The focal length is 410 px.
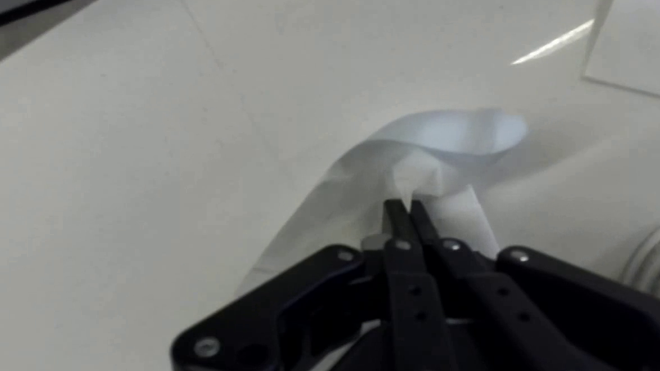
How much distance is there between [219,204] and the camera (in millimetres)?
173

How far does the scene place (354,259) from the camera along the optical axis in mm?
119

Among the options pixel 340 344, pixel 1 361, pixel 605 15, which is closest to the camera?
pixel 340 344

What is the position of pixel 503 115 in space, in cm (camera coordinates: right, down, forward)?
(6.9, -2.8, 16.5)

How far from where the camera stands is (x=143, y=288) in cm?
18.0

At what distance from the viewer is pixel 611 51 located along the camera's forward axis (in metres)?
0.160

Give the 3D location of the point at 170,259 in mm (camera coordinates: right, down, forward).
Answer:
(-69, 32, 178)

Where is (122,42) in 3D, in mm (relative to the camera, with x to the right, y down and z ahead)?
(-82, -57, 162)

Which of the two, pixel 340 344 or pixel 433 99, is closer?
pixel 340 344

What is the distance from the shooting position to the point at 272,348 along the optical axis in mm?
87

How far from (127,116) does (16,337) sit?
11.5 cm

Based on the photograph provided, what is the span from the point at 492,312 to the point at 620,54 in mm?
129

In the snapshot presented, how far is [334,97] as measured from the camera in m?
0.165

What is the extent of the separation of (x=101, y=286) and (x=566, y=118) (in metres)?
0.207

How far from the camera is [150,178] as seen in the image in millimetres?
172

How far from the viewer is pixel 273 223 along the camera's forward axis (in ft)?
0.573

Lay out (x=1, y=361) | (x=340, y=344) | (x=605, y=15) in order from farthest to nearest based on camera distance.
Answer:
(x=1, y=361)
(x=605, y=15)
(x=340, y=344)

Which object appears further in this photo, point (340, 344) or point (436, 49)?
point (436, 49)

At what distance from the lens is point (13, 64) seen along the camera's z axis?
16.5cm

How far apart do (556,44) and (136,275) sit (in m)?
0.197

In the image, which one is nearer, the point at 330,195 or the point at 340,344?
the point at 340,344

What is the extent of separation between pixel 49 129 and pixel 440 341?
172mm

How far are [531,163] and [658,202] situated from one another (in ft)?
0.183
